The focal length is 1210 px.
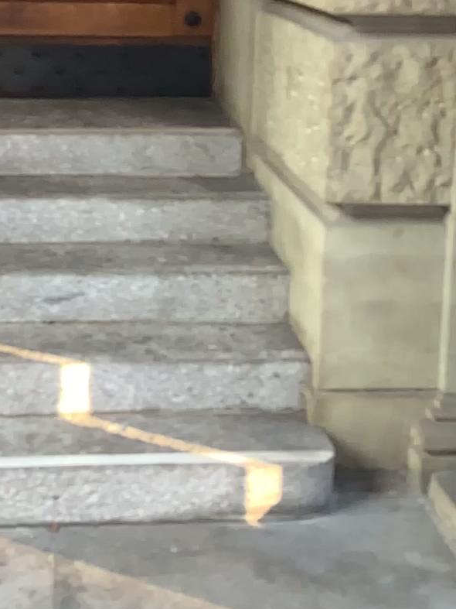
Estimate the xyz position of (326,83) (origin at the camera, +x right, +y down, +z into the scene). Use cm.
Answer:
(27, -60, 328)

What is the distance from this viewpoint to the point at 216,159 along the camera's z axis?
4.24 m

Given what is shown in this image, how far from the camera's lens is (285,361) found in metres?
3.60

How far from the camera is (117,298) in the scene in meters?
3.70

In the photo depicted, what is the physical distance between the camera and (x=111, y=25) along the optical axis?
471cm

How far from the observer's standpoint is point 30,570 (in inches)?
115

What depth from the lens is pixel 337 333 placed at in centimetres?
346

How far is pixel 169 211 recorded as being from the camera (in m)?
3.96

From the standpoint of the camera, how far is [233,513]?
10.6 feet

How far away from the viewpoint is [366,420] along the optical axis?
11.5ft
